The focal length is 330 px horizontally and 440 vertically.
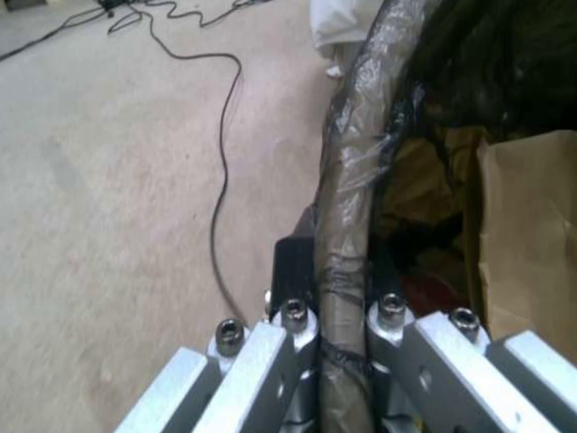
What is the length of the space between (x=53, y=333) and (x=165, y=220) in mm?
246

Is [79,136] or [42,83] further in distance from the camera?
[42,83]

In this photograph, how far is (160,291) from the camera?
1.960 feet

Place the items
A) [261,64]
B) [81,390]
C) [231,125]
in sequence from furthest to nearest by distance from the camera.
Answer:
[261,64] → [231,125] → [81,390]

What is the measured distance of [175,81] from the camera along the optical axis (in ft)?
3.62

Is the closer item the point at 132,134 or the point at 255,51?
the point at 132,134

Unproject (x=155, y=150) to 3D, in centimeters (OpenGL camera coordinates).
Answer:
(-34.4, 12.8, -87.0)

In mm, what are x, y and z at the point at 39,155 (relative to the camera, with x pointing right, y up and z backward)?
(-691, 128, -928)

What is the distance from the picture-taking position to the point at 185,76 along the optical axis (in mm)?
1114

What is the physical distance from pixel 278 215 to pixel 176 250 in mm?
208

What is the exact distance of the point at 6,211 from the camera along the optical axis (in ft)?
2.61

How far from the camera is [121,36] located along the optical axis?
140.6 cm

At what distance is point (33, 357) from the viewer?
551 mm

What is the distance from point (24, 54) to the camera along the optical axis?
1.41 metres

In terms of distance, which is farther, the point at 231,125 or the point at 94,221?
the point at 231,125

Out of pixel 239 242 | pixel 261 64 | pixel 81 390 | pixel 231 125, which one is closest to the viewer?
pixel 81 390

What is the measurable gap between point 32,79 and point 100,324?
106.2 centimetres

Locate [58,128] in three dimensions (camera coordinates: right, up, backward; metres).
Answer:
(-0.691, 0.198, -1.004)

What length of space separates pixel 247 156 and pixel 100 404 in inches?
18.98

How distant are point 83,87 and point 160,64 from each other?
0.865ft

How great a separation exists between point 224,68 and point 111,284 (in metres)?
0.69

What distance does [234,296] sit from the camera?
1.883ft

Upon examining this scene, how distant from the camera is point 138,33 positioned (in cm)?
140.7
